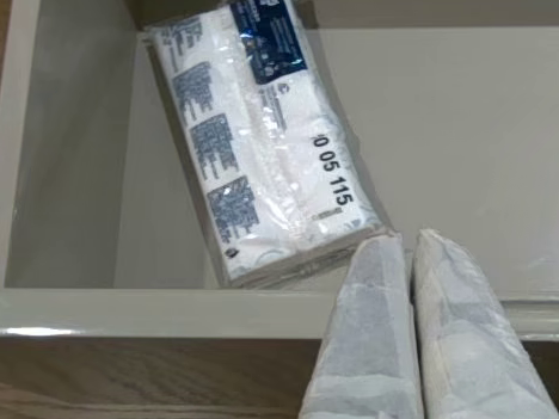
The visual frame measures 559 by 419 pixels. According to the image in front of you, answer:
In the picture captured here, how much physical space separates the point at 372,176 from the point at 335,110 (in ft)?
0.19

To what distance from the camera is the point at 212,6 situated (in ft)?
1.97

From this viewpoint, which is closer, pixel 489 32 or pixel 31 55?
pixel 31 55

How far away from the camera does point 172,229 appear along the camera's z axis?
0.54m

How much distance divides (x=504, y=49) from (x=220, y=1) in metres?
0.21

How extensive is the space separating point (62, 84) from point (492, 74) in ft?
0.94

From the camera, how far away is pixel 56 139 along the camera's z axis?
446 mm

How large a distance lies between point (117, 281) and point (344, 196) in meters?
0.16

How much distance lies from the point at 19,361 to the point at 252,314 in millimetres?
137

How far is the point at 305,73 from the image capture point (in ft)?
1.74

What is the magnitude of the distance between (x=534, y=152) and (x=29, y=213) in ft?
1.07

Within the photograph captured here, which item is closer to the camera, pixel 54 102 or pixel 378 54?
pixel 54 102

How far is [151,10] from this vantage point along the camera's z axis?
60.4cm

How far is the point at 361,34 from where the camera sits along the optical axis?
0.58 m

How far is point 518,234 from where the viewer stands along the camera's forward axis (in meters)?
0.51

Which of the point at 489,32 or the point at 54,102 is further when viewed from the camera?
the point at 489,32

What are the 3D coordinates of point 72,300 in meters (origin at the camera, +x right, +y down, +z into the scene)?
(-0.079, 0.036, 0.312)

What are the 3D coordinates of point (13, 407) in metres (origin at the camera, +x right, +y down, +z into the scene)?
(-0.302, 0.229, 0.912)

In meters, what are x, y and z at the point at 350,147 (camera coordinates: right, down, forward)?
(0.052, -0.042, 0.547)

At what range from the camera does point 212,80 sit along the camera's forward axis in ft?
1.75

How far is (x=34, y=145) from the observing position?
41.7cm
